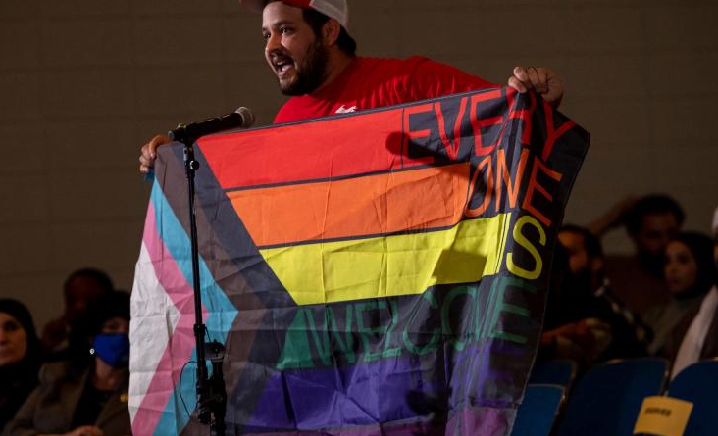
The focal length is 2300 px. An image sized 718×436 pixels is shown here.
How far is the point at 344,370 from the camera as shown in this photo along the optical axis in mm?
5273

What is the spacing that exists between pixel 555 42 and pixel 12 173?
318 cm

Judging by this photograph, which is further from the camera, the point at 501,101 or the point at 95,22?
the point at 95,22

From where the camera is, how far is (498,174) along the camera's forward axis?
5087 mm

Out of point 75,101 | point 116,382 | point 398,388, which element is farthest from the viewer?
point 75,101

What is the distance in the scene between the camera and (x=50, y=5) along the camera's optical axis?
496 inches

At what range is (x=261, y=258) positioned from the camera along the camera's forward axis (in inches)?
221

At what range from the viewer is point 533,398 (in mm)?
7775

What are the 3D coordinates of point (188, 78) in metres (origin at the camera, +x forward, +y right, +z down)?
(12.77, -0.95, -0.78)

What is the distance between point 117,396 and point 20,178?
3723 millimetres

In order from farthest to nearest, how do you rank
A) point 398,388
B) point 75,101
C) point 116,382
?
point 75,101, point 116,382, point 398,388

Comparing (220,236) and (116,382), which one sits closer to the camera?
(220,236)

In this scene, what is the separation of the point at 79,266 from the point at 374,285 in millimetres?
7426

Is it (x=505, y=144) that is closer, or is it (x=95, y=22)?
(x=505, y=144)

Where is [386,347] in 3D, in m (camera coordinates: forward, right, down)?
(5.19, 0.06, 0.29)

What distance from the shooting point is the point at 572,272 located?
10.2 meters

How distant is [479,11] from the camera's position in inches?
516

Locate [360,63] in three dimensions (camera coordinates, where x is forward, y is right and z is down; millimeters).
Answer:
(6114, 4, -413)

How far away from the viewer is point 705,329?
29.7 feet

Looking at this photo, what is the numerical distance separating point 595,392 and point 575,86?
4932 millimetres

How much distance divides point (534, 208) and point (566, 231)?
20.3 ft

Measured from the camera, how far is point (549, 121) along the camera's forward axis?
511cm

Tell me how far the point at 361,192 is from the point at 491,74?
7.64 metres
